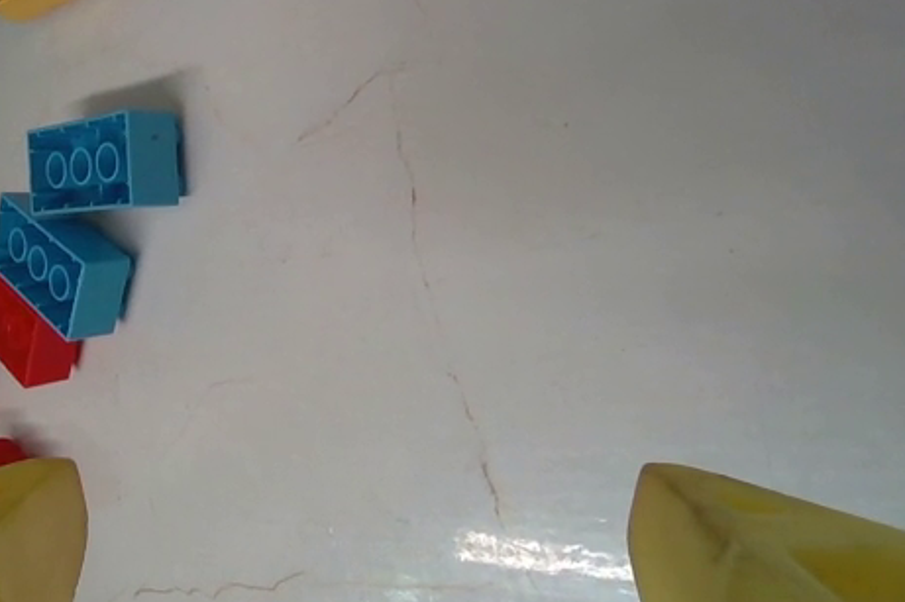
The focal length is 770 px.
Input: Is the small blue brick at [118, 159] too wide to fit in the gripper, which opens to 0.02 meters? Write 1 for yes and 0 for no.
Output: 1
Input: Should the blue lego at [61, 263] go down or up in the frame in order to reach the small blue brick at [118, 159]?
Output: up
